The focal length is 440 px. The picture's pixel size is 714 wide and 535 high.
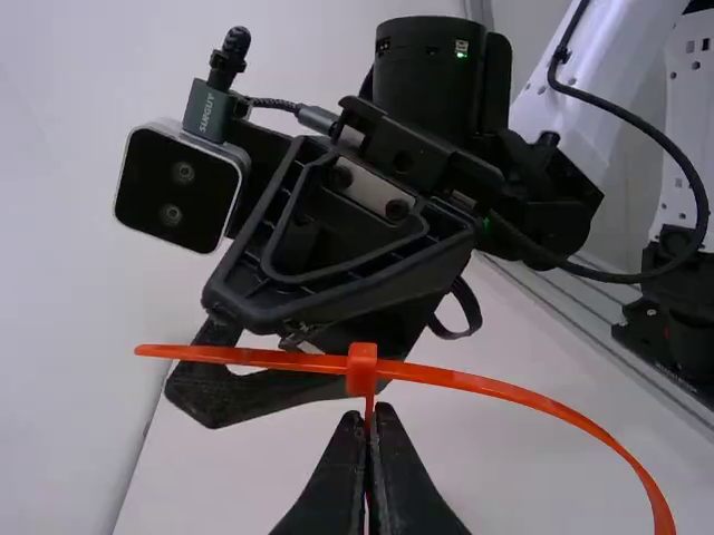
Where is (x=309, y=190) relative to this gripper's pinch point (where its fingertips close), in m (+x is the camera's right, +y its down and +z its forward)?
(-0.019, -0.060, 0.044)

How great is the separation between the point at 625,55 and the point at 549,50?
0.152ft

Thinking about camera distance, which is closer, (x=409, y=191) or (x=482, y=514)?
(x=409, y=191)

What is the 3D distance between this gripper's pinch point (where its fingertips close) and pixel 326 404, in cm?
57.4

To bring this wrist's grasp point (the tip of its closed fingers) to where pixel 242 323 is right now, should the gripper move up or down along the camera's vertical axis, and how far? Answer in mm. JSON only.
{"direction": "up", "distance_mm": 22}

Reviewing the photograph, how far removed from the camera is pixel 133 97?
0.741m

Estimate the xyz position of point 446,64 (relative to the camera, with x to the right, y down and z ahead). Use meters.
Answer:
(0.038, -0.098, 0.204)

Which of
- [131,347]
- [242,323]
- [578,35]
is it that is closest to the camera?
[242,323]

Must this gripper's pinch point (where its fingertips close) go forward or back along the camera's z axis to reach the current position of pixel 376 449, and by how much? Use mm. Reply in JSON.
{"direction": "back", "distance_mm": 22}

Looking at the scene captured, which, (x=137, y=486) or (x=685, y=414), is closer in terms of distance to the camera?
(x=685, y=414)

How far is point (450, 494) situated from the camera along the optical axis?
1.503 ft

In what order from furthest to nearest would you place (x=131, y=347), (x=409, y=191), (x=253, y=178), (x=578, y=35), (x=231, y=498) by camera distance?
(x=131, y=347) → (x=231, y=498) → (x=578, y=35) → (x=253, y=178) → (x=409, y=191)

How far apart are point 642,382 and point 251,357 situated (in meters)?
0.538

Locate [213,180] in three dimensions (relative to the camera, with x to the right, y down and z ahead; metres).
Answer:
(-0.057, -0.034, 0.162)

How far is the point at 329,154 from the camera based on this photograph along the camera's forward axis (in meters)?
0.143

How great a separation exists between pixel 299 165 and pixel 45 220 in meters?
0.721

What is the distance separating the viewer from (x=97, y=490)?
0.570 m

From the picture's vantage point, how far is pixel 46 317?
23.42 inches

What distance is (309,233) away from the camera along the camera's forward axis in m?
0.147

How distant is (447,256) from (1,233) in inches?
26.45

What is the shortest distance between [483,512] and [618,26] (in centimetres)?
42.4

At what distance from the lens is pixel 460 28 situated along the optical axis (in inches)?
7.93

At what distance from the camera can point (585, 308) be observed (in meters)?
0.618

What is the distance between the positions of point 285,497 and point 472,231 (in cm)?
49.1

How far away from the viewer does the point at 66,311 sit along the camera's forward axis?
0.643 m

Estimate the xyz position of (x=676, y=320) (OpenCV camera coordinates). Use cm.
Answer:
(31.1, 4.9, 43.2)

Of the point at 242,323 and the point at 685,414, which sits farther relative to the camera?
the point at 685,414
